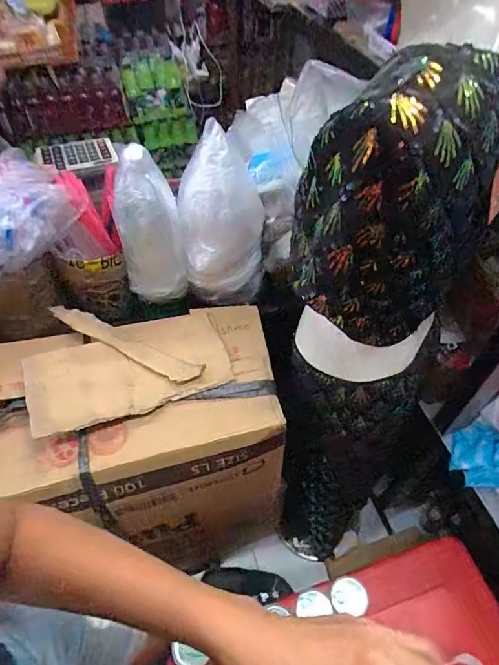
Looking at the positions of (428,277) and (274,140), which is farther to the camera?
(274,140)

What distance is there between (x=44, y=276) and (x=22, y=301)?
0.074 metres

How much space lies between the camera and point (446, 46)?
334 mm

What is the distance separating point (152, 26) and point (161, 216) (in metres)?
1.426

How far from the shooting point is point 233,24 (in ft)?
4.738

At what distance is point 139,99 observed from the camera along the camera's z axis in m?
1.697

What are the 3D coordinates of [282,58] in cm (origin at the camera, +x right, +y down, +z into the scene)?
(9.7, -79.9, 122.4)

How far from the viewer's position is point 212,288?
763mm

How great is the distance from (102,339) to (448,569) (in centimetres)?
71.9

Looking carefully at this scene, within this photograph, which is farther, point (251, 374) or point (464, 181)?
point (251, 374)

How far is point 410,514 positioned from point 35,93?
2.127 m

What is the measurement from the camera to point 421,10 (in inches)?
14.99

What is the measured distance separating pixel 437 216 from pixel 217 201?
0.347 m

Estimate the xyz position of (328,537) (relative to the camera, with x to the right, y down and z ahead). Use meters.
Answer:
(0.236, 0.616, 1.261)

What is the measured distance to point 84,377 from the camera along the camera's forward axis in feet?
2.093

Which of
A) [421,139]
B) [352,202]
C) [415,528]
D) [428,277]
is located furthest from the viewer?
[415,528]

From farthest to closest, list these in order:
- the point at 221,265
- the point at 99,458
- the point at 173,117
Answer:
the point at 173,117, the point at 221,265, the point at 99,458

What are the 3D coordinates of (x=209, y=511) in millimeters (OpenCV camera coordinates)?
(-72, 324, 762)

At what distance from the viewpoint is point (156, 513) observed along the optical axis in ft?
2.243

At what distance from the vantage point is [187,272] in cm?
72.2

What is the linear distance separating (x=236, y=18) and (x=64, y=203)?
113.7cm

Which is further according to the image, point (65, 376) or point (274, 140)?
point (274, 140)

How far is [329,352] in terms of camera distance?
63.1cm
